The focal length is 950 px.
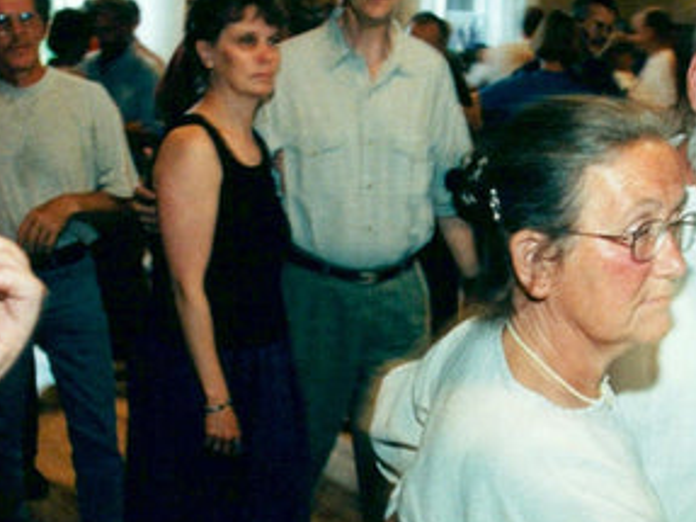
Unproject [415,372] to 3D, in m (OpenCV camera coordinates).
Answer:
(0.11, 0.19, 1.55)

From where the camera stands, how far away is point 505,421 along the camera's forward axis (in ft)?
3.63

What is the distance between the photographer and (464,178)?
151 cm

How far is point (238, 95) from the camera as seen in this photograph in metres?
2.42

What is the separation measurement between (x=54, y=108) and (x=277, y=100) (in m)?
0.87

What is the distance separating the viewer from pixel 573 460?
3.52 ft

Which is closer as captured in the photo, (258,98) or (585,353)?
(585,353)

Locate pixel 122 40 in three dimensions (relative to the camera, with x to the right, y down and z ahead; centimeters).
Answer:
(-114, -109, 501)

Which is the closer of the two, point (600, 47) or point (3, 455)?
point (3, 455)

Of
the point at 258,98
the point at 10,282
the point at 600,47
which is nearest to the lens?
the point at 10,282

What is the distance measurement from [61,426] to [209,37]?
2.56 metres

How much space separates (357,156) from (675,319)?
1533 mm

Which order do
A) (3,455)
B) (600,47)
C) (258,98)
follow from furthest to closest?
1. (600,47)
2. (3,455)
3. (258,98)

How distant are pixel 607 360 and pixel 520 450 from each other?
242 millimetres

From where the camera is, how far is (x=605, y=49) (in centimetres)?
694

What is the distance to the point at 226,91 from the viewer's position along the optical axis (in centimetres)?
242

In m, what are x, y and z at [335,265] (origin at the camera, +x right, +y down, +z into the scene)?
(-0.04, 0.02, 2.87)

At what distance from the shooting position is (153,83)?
5170mm

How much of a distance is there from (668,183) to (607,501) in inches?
16.9

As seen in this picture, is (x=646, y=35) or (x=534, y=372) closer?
(x=534, y=372)

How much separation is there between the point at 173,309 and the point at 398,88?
42.0 inches

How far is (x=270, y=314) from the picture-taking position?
2.44 meters

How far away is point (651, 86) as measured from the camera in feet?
22.3
